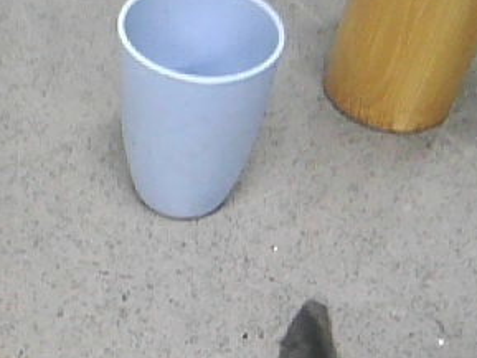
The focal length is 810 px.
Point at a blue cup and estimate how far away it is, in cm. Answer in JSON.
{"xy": [200, 40], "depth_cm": 42.2}
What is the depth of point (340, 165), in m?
0.477
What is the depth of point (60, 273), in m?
0.411
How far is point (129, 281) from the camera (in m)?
0.409
